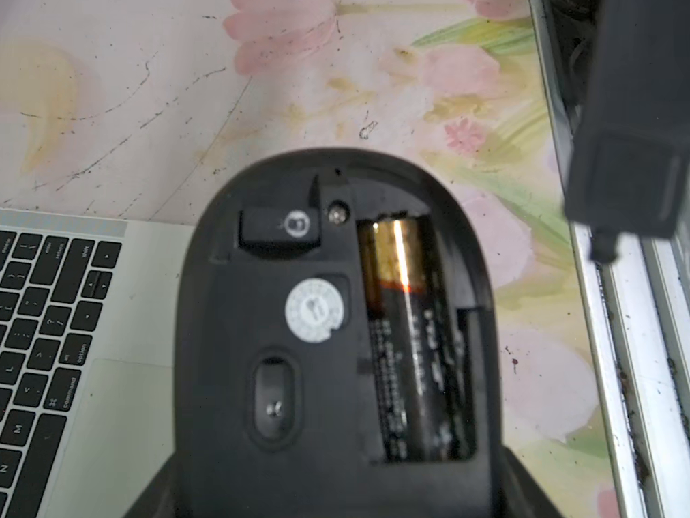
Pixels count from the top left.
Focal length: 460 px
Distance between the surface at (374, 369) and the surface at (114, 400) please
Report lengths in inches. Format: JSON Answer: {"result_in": 9.4}
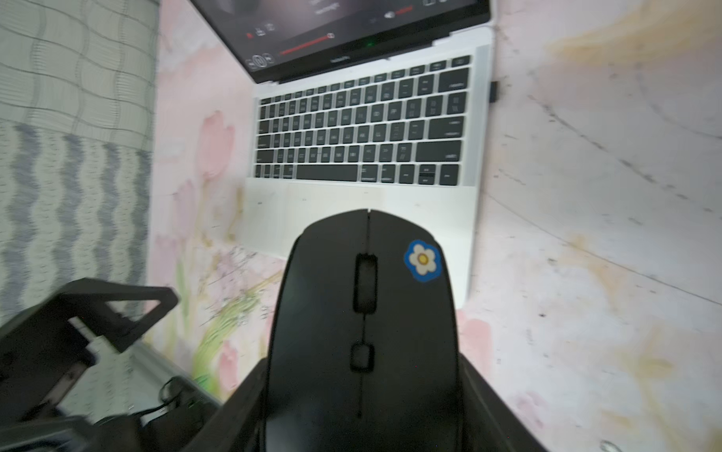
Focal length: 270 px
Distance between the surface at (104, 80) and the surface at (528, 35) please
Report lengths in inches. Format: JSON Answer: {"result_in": 29.8}
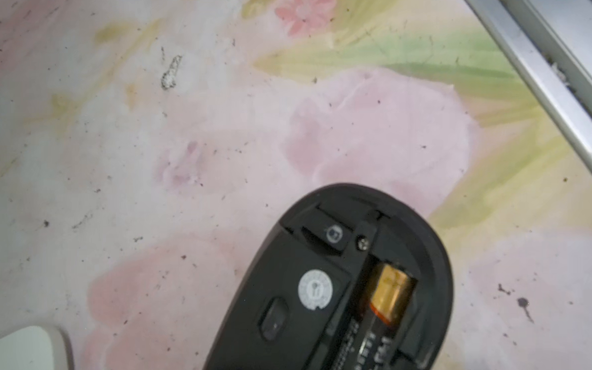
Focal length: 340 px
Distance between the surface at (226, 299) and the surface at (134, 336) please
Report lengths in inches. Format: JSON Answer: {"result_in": 1.5}
